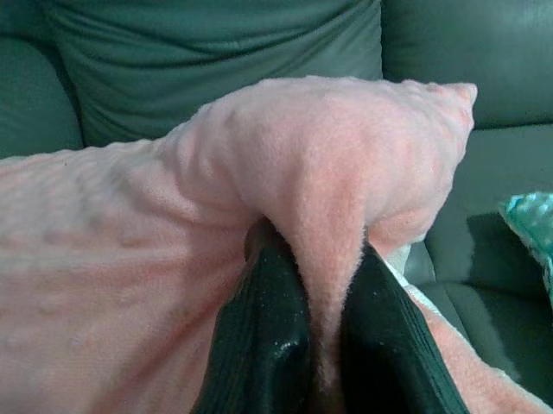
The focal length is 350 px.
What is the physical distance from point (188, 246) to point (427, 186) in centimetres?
7.5

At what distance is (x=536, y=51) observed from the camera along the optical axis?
19.63 inches

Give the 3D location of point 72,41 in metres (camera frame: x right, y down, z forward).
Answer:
(-0.285, -0.227, 0.481)

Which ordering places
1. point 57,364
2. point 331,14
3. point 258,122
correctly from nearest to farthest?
point 258,122, point 57,364, point 331,14

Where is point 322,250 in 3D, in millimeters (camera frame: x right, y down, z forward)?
(8, 8, 65)

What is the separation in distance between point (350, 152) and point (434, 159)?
41 millimetres

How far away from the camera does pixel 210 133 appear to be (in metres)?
0.107

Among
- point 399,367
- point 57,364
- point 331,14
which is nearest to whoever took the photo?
point 399,367

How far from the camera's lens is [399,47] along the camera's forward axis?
1.732 ft

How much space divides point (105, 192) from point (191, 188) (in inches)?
2.32

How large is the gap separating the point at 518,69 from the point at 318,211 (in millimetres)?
592

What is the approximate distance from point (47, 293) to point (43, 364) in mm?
25

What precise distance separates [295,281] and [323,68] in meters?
0.489

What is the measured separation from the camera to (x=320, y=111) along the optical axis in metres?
0.078

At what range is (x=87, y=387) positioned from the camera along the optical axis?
102 mm

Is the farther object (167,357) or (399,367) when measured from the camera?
(167,357)

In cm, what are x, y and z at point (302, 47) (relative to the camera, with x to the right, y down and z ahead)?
(3.4, -21.9, 48.4)

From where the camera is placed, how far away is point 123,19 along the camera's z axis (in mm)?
451

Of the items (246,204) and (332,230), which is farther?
(246,204)

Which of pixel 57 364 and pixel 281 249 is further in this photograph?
pixel 57 364

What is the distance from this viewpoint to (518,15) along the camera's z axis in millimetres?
490

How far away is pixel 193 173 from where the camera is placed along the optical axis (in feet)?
0.358

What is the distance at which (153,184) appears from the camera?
0.120m
